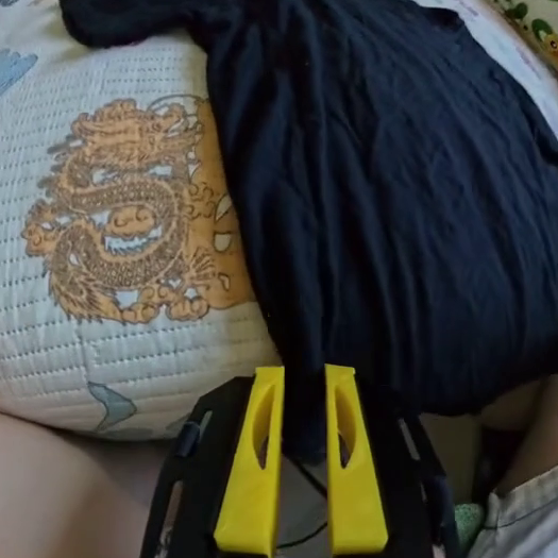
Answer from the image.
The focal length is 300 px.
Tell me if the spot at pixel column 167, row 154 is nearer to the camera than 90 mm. no
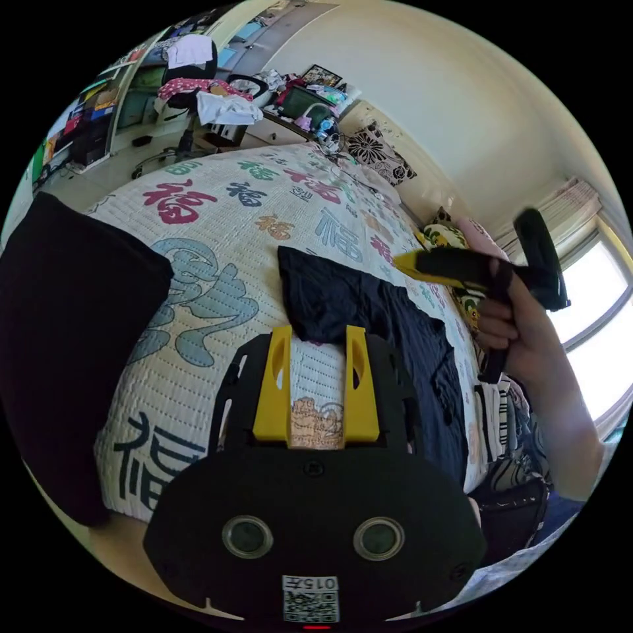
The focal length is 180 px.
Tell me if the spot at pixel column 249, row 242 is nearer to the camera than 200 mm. no
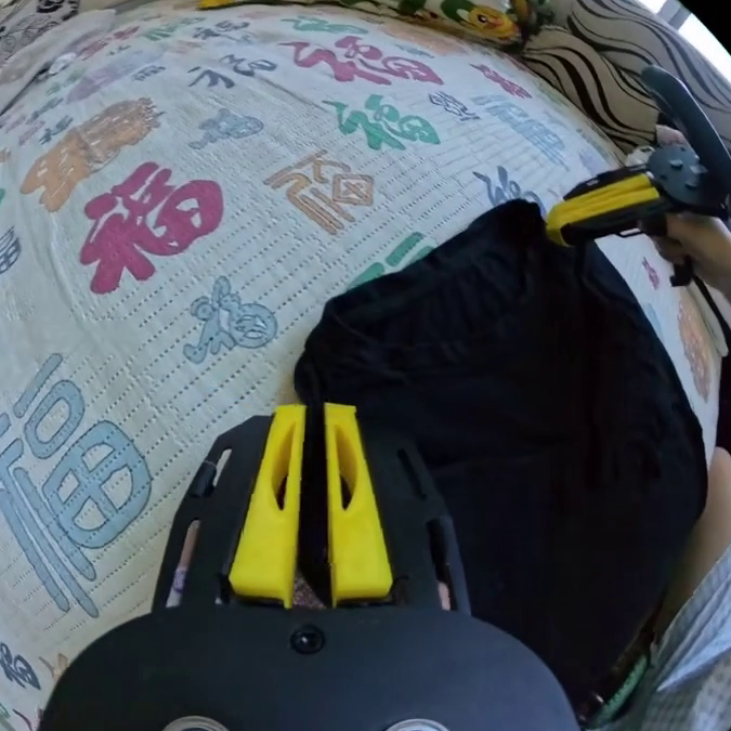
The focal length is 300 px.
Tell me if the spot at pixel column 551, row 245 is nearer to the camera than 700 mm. yes
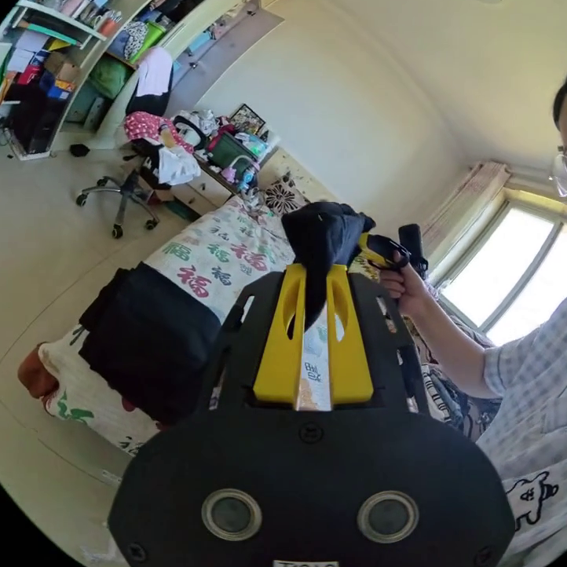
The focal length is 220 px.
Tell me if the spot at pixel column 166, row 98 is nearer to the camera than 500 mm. no
